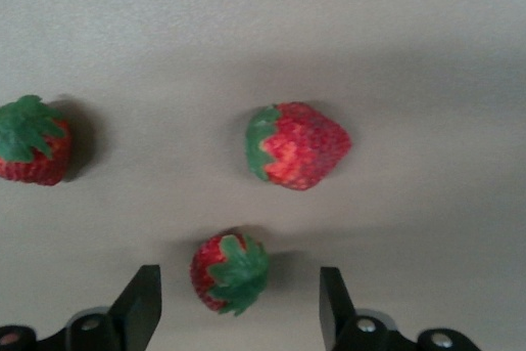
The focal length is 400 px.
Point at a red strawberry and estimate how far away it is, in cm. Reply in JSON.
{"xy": [294, 144], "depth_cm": 13.4}
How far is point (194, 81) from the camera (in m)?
0.159
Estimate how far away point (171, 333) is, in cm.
19.2
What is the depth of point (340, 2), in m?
0.148
